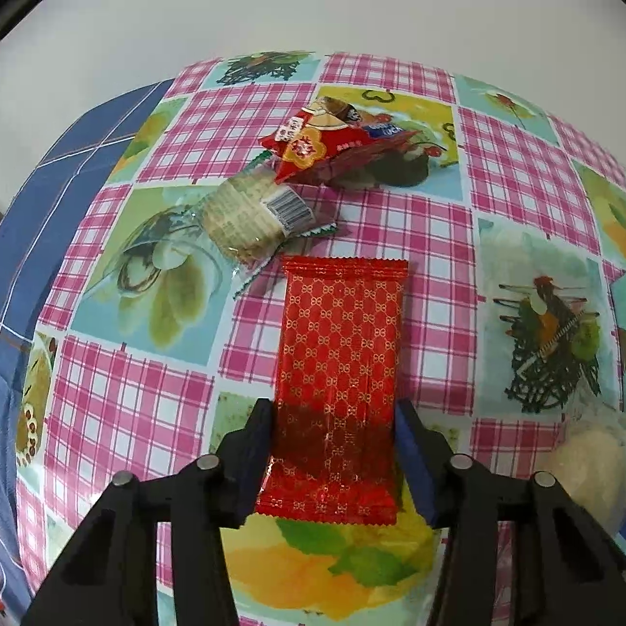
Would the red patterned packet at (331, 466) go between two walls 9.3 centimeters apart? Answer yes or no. yes
